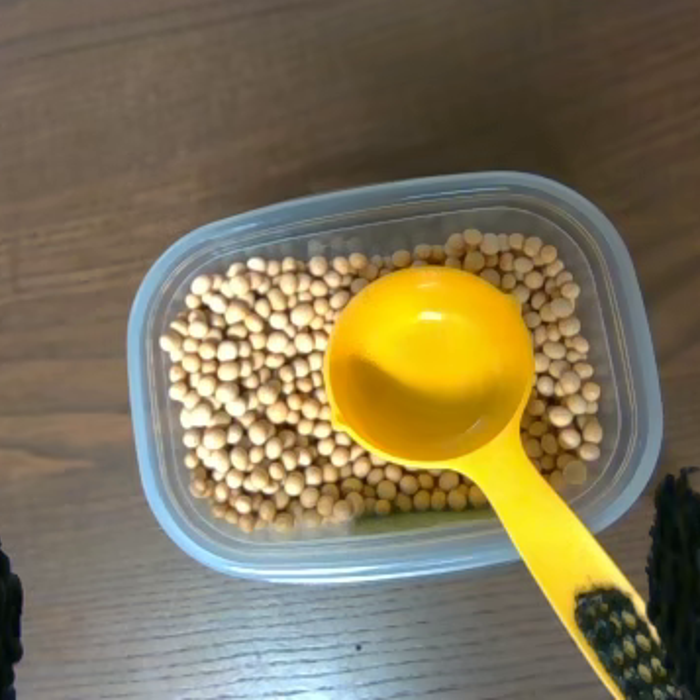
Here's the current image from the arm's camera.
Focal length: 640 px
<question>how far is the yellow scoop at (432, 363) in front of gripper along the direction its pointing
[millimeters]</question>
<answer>Approx. 121 mm</answer>
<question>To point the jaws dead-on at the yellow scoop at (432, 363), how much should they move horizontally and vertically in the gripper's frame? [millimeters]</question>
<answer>41 mm to the right / 24 mm down</answer>
